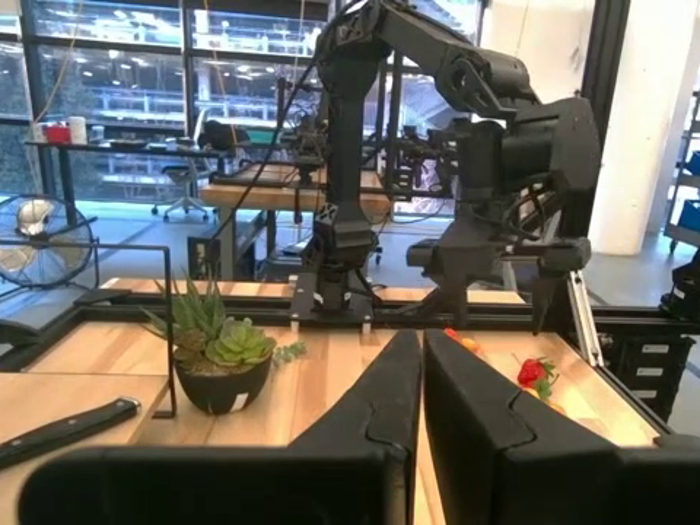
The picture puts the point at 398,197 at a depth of 7 feet.
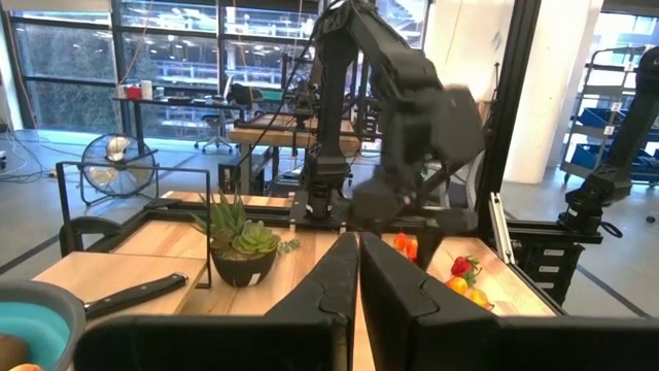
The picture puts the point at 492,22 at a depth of 12 feet.
